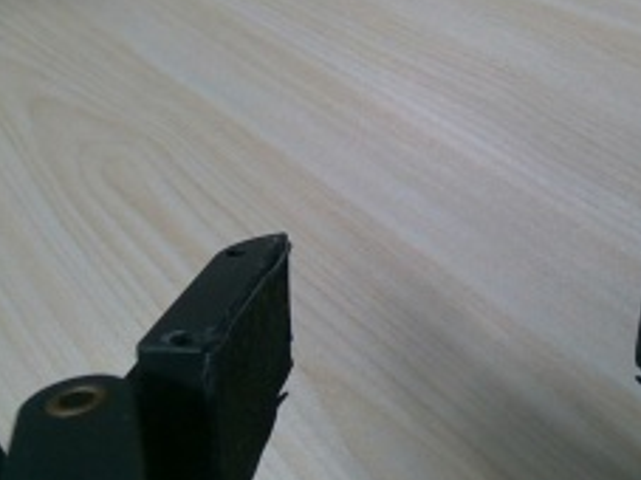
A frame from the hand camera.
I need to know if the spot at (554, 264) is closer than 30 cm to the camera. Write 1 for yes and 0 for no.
1
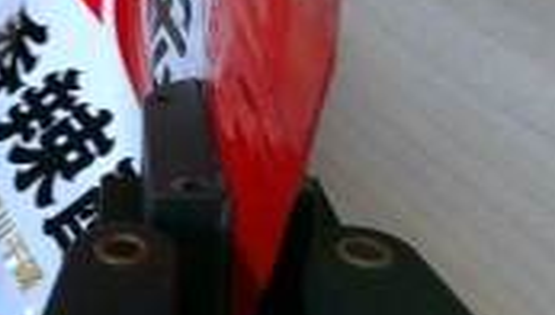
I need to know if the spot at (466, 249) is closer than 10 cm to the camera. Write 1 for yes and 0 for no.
0
